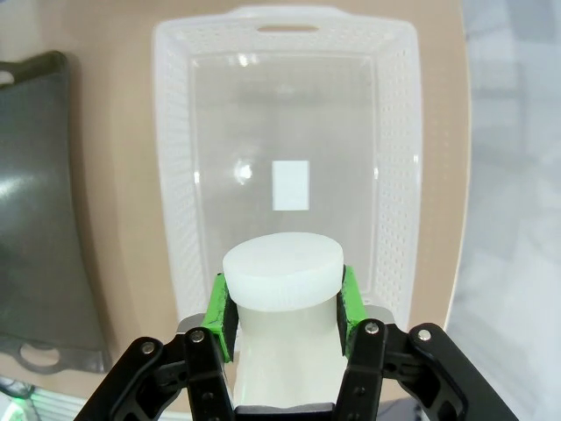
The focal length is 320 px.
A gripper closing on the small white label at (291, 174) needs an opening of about 3.6 cm.
